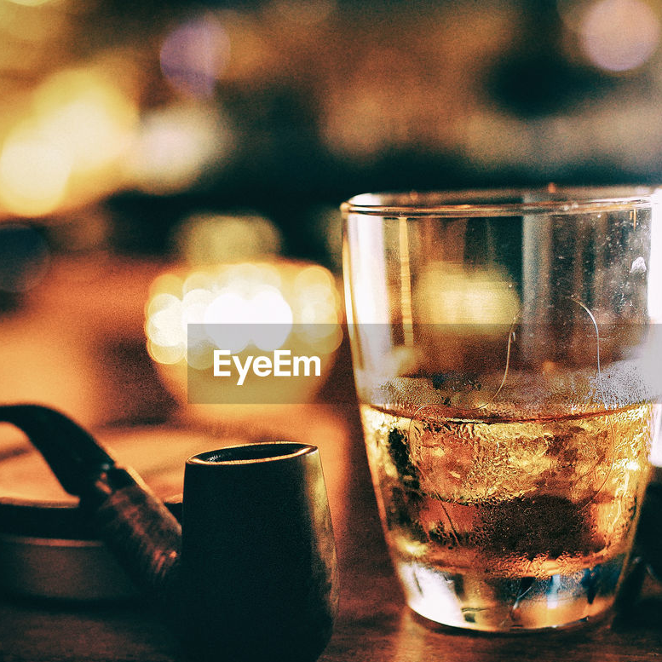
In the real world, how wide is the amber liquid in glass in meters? 0.063 m
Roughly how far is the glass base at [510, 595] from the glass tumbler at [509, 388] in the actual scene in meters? 0.051 m
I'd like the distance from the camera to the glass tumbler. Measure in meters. 0.244 m
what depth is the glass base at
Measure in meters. 0.250 m
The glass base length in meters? 0.052 m
